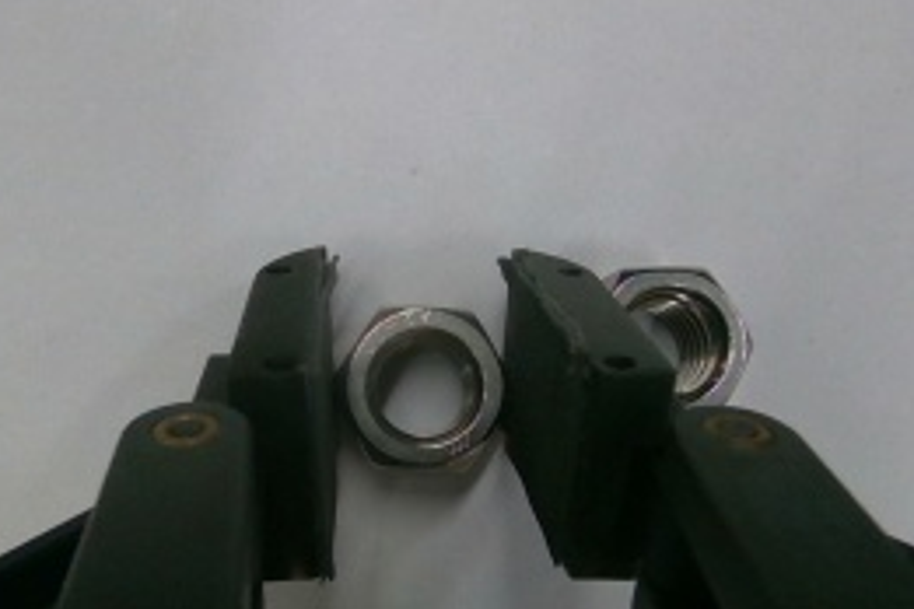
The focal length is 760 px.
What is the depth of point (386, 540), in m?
0.107
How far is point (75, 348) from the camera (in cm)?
10.7
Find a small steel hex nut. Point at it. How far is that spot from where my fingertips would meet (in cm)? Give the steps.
Where the fingertips would meet: pixel (407, 352), depth: about 10.8 cm
Small steel hex nut: pixel (407, 330), depth: about 8.9 cm
Ahead = object depth - fingertip depth = 8.9 - 10.8 = -1.9 cm
Right of the fingertips: about -0.1 cm
Down from the fingertips: about -0.2 cm
Straight-line distance = sqrt(ahead^2 + right^2 + down^2) = sqrt((-1.9)^2 + (-0.1)^2 + (-0.2)^2) = 1.9 cm
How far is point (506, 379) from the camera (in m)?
0.098
